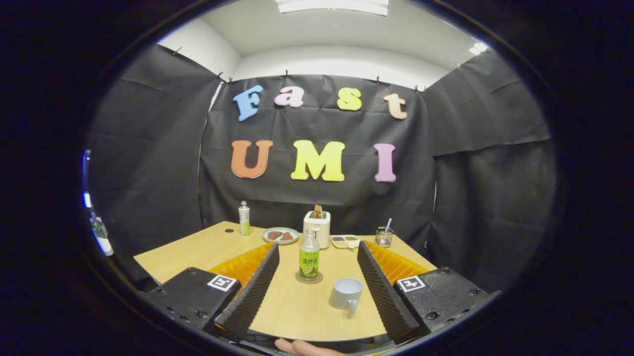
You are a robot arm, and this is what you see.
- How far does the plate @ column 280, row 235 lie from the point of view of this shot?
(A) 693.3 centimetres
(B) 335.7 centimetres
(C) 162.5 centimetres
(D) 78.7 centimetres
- D
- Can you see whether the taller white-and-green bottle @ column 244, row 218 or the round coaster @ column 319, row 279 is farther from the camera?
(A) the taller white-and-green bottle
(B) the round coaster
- A
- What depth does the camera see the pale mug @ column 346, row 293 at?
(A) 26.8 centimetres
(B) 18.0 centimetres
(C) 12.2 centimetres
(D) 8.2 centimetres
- A
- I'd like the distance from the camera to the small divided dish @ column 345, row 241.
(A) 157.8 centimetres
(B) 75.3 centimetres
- B
